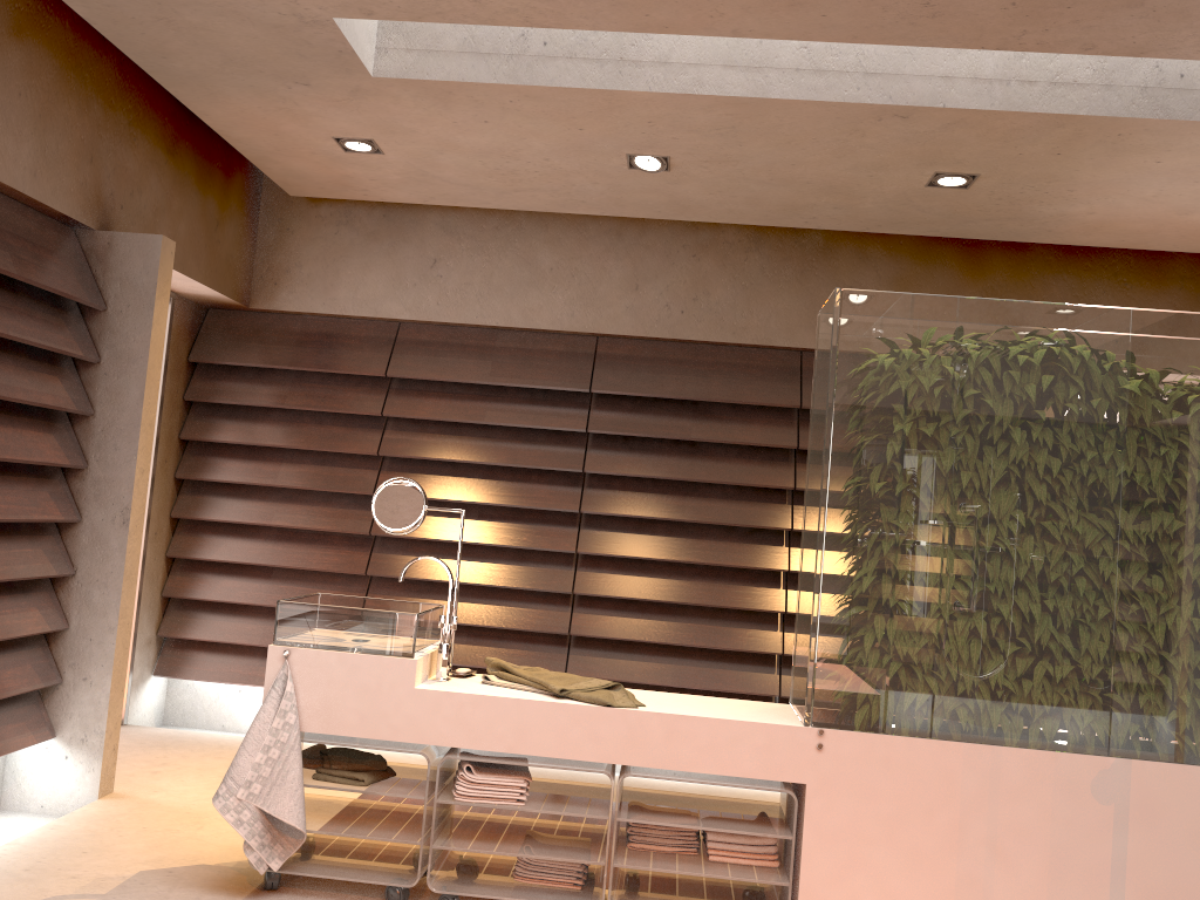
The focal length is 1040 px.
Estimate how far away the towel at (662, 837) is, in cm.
304.0
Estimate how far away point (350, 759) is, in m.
3.028
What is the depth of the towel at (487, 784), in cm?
295.3
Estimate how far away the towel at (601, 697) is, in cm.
305.8
